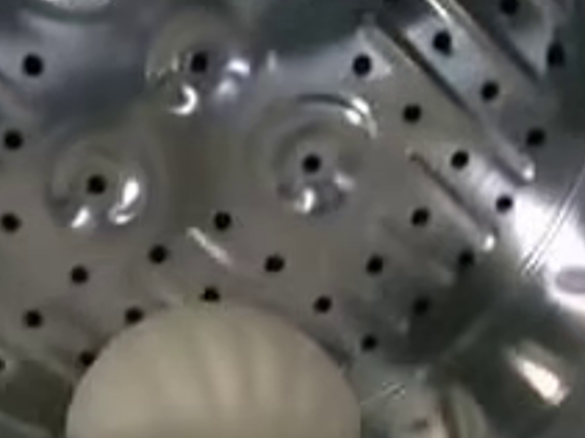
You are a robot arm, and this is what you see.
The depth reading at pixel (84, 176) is 30 cm.
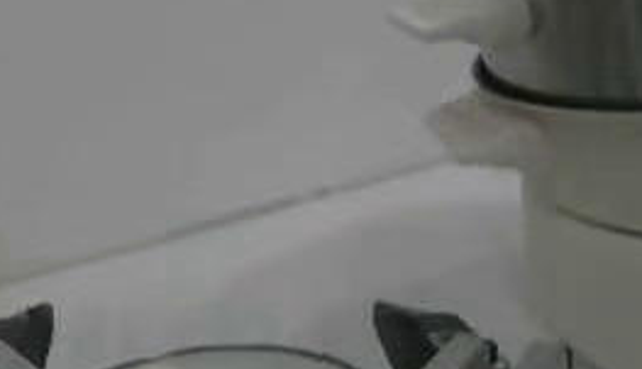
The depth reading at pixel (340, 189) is 77 cm.
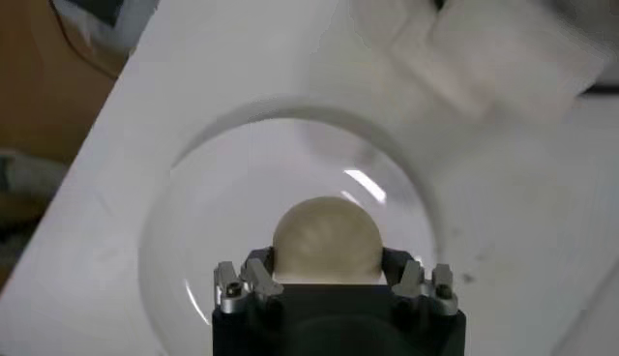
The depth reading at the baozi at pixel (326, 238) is 21 cm.
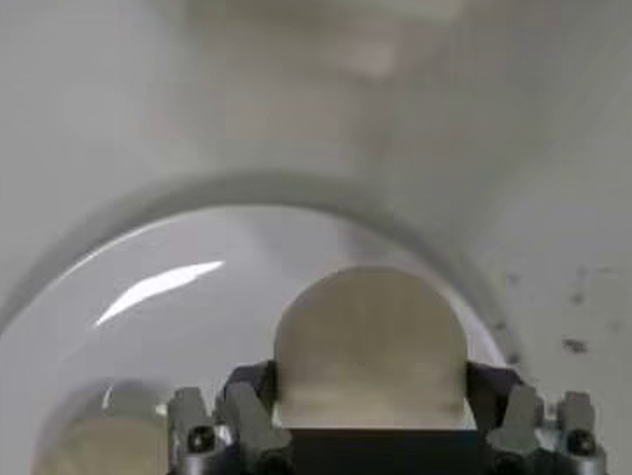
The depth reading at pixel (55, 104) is 34 cm.
